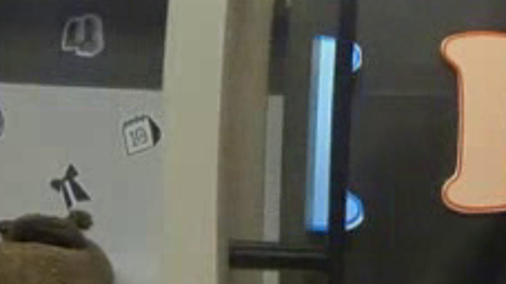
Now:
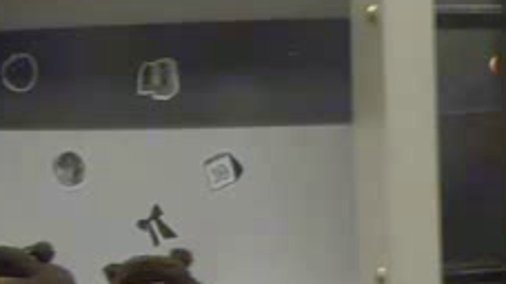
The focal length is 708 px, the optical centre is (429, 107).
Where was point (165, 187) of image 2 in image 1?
[81, 147]
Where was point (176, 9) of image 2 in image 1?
out of view
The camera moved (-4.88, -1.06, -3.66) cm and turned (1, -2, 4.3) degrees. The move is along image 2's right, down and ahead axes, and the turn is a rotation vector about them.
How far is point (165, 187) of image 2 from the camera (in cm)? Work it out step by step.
In image 1: (81, 147)
Lens distortion: too large to triangulate
Estimated depth ≈ 71.2 cm
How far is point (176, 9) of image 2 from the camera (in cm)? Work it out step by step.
In image 1: out of view, so can't triangulate
Estimated depth ≈ 72.8 cm
